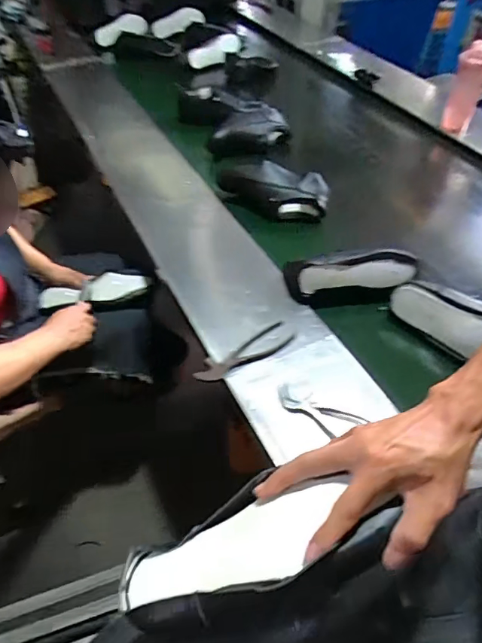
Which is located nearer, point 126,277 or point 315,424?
point 315,424

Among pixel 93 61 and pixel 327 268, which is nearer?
pixel 327 268

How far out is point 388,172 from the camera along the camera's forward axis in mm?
1537

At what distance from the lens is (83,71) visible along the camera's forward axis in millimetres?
1720

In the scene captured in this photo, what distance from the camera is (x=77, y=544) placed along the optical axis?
50.70 inches

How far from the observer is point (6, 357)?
816 millimetres

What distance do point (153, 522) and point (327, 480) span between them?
1049mm

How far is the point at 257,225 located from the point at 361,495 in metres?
0.913

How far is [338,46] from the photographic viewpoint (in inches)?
83.21

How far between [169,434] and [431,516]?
1.152 meters

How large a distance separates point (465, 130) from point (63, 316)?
134.2 cm

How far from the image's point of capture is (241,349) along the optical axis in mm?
872

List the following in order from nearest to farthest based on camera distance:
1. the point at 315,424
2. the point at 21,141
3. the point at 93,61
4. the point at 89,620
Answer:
1. the point at 315,424
2. the point at 21,141
3. the point at 89,620
4. the point at 93,61

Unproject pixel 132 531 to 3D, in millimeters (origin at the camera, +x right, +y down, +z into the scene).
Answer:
(-301, 582, 1302)

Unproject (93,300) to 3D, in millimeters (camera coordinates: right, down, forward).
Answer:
(-343, -50, 1092)

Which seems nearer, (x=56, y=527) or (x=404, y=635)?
(x=404, y=635)

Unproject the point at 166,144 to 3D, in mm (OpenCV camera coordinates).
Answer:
(-269, -634, 1690)

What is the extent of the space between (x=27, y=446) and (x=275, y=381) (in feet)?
2.905

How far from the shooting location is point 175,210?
1326 mm

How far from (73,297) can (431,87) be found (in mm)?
1710

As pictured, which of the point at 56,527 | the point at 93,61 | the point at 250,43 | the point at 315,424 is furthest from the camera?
the point at 250,43

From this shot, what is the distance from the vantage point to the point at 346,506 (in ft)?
1.197

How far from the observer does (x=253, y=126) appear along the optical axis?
55.34 inches
